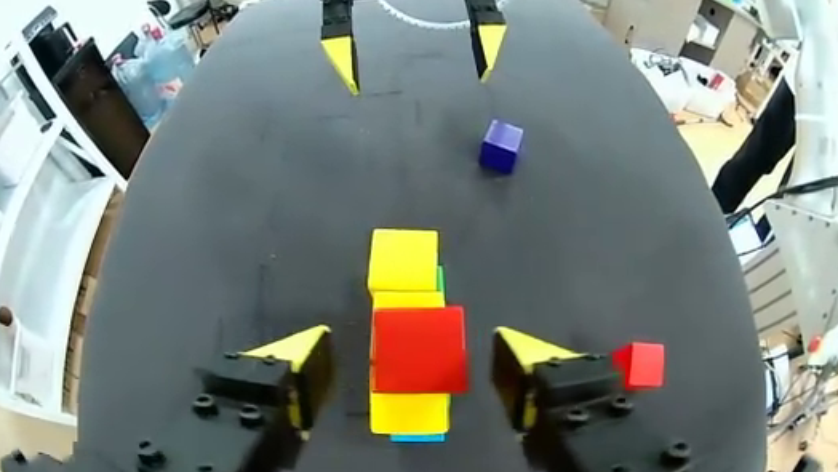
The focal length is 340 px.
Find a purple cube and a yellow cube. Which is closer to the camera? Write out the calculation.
Purple cube: at (499, 149), depth ≈ 27.2 cm
Yellow cube: at (403, 255), depth ≈ 15.4 cm
Compare the depths: 15.4 < 27.2
Answer: yellow cube
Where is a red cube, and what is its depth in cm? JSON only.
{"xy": [418, 357], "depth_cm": 10.6}
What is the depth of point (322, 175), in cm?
29.5
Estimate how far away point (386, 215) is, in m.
0.272
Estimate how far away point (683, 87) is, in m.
1.342
